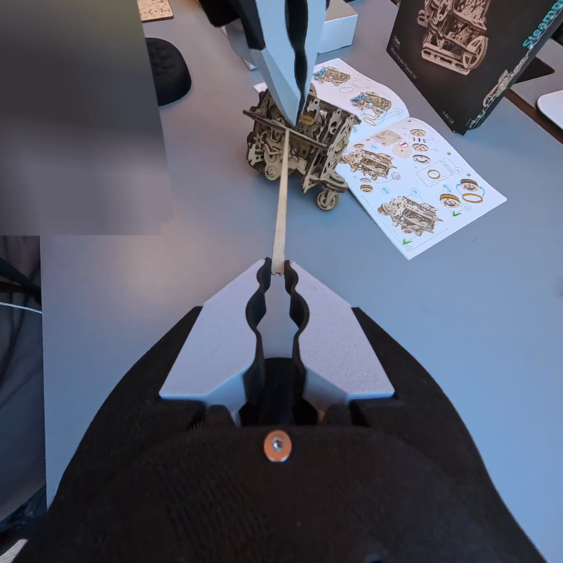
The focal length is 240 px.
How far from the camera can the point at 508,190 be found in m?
0.256

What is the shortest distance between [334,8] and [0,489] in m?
0.692

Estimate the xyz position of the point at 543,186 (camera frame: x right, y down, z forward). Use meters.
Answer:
(0.288, -0.104, 0.259)

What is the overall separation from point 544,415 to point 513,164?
263mm

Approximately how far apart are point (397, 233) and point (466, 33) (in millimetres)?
226

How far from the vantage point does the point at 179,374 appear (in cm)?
6.9

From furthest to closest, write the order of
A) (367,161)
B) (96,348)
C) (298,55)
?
(367,161) → (96,348) → (298,55)

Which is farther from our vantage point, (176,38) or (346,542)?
(176,38)

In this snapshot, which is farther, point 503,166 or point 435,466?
point 503,166

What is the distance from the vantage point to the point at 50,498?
0.494ft

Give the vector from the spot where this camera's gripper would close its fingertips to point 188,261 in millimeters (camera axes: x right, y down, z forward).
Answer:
(-84, -6, 65)

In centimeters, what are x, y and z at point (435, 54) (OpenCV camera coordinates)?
(18.6, -27.2, 28.4)

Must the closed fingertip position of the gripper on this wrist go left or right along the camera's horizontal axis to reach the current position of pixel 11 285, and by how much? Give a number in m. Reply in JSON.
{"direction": "left", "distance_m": 0.213}

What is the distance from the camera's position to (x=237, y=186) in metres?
0.252

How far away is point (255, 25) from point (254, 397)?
0.733 ft

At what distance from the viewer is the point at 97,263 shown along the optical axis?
0.215m

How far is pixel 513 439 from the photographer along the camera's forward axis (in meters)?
0.168

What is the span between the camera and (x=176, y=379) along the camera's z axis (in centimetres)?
6.8

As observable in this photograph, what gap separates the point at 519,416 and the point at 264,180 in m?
0.297

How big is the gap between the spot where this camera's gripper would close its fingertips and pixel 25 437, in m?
0.268

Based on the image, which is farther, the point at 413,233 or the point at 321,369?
the point at 413,233

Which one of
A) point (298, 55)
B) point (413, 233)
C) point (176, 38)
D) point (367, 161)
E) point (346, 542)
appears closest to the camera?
point (346, 542)

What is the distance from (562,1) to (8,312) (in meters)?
0.504

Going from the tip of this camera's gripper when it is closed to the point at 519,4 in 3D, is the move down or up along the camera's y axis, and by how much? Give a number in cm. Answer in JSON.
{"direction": "up", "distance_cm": 22.4}

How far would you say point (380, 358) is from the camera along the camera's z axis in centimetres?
7.4

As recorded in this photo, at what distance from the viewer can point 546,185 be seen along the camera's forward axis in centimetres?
26.0

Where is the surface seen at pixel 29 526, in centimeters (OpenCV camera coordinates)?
(-28.9, 28.1, 27.1)
